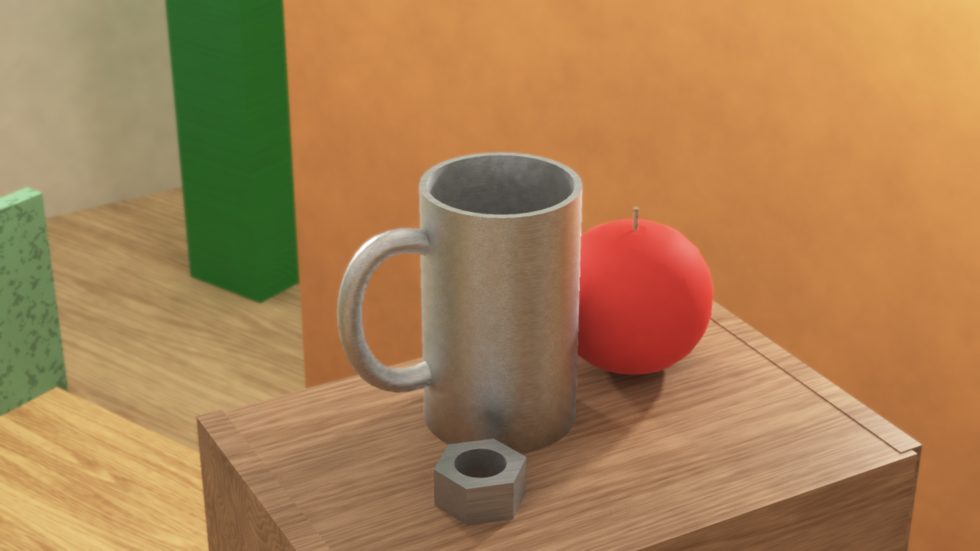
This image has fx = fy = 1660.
[request] How far does the nut at (480, 481) lie from the point of view of this shot?
A. 63.3 cm
B. 122.0 cm
[reply] A. 63.3 cm
[request] If I drew a straight line from the spot at pixel (161, 85) to the nut at (480, 481), how long would it be?
A. 603.1 cm
B. 425.7 cm
C. 300.5 cm
D. 854.4 cm
[reply] C. 300.5 cm
[request] How long would a straight line from the spot at pixel (606, 379) to the mug at (485, 300) be?
A. 16.3 cm
B. 10.8 cm
C. 36.8 cm
D. 24.5 cm
[reply] B. 10.8 cm
[request] I'd like to know the distance between the spot at pixel (353, 383) and the spot at pixel (841, 40).
A. 302.2 cm
B. 69.1 cm
C. 144.5 cm
D. 33.0 cm
[reply] B. 69.1 cm
[request] Please report the distance between the lens and the mug at (485, 300).
A. 17.6 cm
B. 9.2 cm
C. 64.8 cm
D. 33.8 cm
[reply] C. 64.8 cm
[request] Is the spot at pixel (694, 230) at a shallower depth than the spot at pixel (606, 379)?
A. No
B. Yes
[reply] A. No
